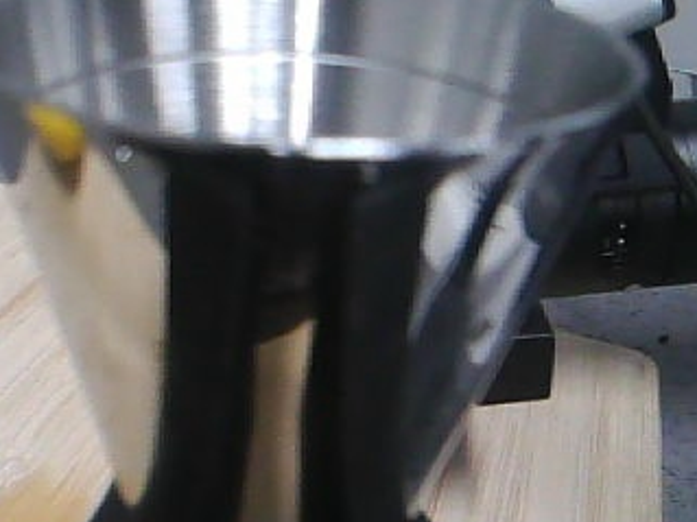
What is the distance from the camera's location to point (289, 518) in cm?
7.5

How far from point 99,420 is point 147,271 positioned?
0.069 ft

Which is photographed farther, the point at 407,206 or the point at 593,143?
the point at 593,143

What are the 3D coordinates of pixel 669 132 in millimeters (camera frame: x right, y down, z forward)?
(91, -37, 316)

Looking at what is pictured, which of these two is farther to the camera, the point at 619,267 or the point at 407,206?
the point at 619,267

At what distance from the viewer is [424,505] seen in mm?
291

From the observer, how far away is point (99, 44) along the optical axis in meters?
0.103

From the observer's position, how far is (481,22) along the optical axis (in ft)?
0.380

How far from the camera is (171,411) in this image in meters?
0.072

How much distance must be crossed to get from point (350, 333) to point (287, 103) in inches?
2.17

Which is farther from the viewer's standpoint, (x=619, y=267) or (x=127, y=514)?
(x=619, y=267)

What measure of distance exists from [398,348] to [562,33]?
0.060 meters

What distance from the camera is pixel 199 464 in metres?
0.073

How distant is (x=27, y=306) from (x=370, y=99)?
0.816 ft

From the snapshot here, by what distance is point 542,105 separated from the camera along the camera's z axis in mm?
112

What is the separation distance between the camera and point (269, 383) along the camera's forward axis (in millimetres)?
68

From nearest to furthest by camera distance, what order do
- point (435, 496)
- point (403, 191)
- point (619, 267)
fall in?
1. point (403, 191)
2. point (435, 496)
3. point (619, 267)

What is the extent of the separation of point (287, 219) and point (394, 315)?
11mm

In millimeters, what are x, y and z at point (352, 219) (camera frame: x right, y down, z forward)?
(0, -2, 61)

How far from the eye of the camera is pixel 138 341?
0.070m

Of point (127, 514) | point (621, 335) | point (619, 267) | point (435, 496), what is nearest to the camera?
point (127, 514)

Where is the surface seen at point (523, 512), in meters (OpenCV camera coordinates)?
(0.047, 0.068, 0.298)
